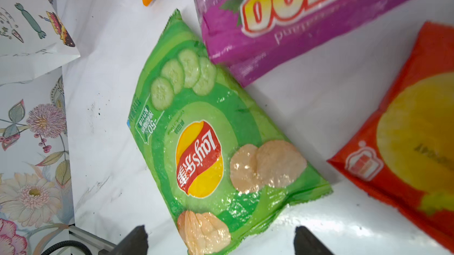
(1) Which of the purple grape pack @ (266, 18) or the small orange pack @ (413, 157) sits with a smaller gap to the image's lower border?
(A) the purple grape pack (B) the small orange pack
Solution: B
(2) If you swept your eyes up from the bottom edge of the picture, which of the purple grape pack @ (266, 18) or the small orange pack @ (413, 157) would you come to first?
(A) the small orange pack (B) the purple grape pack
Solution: A
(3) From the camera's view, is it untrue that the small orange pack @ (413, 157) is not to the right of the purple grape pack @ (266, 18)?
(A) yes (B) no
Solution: A
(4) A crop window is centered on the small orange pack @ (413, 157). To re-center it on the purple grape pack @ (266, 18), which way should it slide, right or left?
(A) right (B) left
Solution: B
